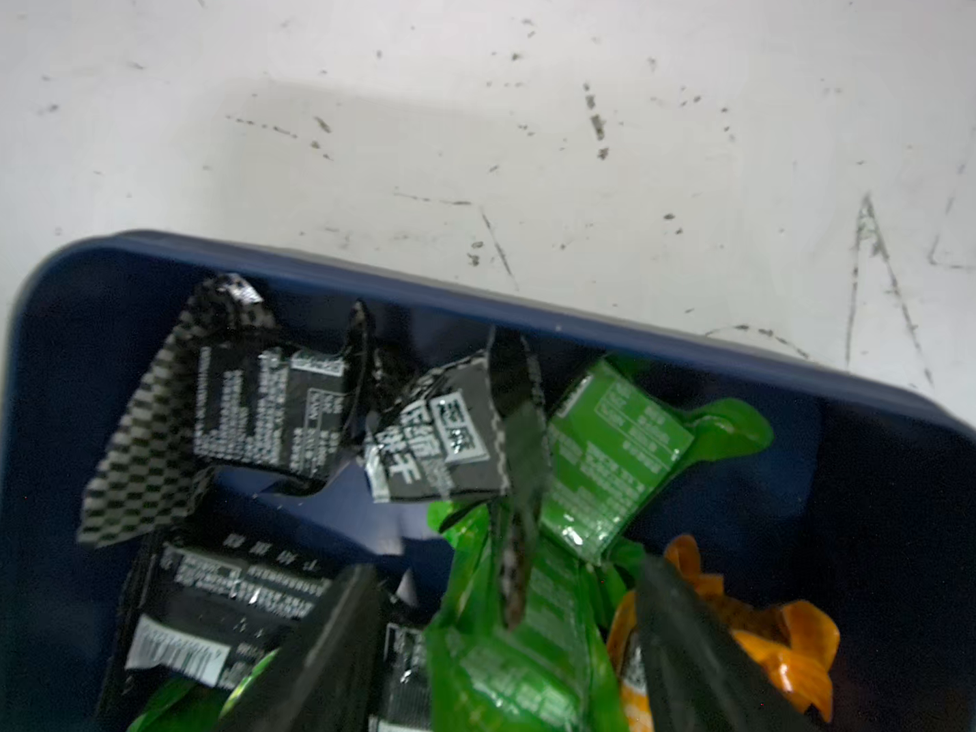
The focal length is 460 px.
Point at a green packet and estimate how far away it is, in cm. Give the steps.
Location: (624, 443)
Opposite edges: (584, 375), (662, 486)
Size in the image = sqrt((662 - 584)^2 + (486 - 375)^2) = 136 px
Physical size: about 3.3 cm
Distance from the camera = focal length * physical size / size in the image = 460 * 3.3 / 136 = 11.2 cm
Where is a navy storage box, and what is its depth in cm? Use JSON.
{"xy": [870, 519], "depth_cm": 11.0}
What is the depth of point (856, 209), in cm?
13.0
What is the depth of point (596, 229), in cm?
13.5
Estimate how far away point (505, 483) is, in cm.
9.6
